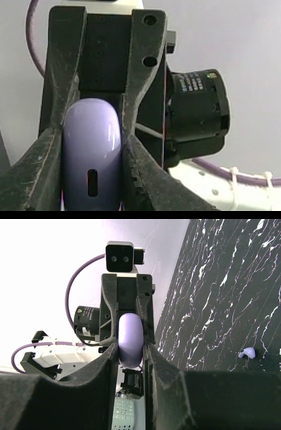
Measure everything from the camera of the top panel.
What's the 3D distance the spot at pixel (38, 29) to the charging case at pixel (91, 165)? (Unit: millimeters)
573 millimeters.
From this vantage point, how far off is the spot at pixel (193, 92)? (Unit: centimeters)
32.5 centimeters.
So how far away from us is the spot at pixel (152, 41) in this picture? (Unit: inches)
9.3 inches.
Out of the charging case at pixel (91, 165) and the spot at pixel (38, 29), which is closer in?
The charging case at pixel (91, 165).
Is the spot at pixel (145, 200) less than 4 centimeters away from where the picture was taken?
No.
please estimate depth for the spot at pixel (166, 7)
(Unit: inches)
26.6 inches.
